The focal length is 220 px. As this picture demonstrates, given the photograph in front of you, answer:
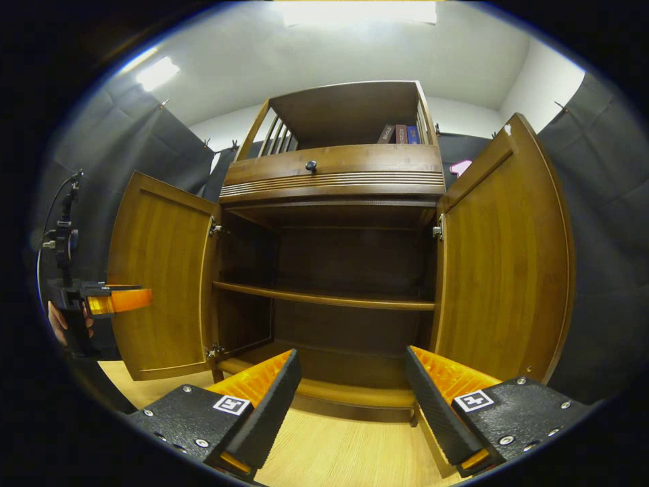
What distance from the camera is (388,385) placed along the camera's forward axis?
1.411 ft

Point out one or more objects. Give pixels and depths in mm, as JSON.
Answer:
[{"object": "dark knob", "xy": [310, 165], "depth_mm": 472}]

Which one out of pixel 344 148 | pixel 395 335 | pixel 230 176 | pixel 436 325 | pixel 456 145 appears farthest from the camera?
pixel 456 145

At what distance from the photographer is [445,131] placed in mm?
973

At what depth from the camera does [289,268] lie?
2.812 ft

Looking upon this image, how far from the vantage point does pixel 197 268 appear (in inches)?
18.91

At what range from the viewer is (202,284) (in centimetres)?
48.8

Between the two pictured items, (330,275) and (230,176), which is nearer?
(230,176)

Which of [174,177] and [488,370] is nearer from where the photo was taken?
[488,370]

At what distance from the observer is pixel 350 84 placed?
59.3 centimetres

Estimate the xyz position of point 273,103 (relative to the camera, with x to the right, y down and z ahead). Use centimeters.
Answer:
(-24.5, -68.5, 73.5)

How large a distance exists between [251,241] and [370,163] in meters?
0.476

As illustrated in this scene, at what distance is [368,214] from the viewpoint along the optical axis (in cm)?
54.1

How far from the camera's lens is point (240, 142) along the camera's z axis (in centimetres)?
142.2

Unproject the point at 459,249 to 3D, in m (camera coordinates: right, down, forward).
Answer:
(0.202, 0.009, 0.278)

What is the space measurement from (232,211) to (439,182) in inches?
21.48

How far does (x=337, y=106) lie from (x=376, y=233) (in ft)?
2.058

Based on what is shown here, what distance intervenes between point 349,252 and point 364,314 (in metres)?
0.270
